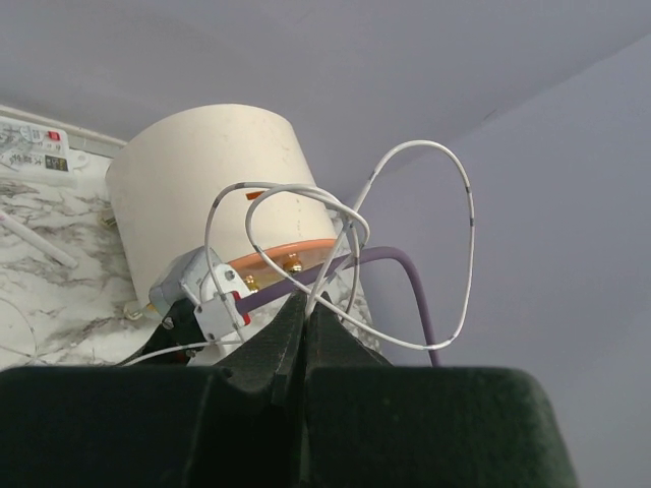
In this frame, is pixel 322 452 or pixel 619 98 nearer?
pixel 322 452

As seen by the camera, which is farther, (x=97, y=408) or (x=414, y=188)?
(x=414, y=188)

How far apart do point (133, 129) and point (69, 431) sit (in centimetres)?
62.8

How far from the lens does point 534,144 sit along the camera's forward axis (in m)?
0.803

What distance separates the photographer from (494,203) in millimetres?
843

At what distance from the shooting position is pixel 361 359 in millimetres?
82

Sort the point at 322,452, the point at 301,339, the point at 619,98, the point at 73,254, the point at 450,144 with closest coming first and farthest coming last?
the point at 322,452 → the point at 301,339 → the point at 73,254 → the point at 619,98 → the point at 450,144

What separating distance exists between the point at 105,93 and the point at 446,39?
0.465 meters

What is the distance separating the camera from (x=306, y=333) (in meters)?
0.103

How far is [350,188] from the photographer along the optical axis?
1006 mm

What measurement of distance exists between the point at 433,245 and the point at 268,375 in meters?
0.881

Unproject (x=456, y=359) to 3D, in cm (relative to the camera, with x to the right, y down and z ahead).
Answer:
(27.9, 24.2, 87.0)

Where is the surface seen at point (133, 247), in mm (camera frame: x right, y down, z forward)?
(-210, -2, 427)

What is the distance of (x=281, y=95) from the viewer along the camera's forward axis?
1.915 feet

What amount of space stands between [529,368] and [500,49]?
58.9cm

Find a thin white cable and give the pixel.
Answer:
[470,205]

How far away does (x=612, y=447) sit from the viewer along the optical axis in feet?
2.294

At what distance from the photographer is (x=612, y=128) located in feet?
2.385
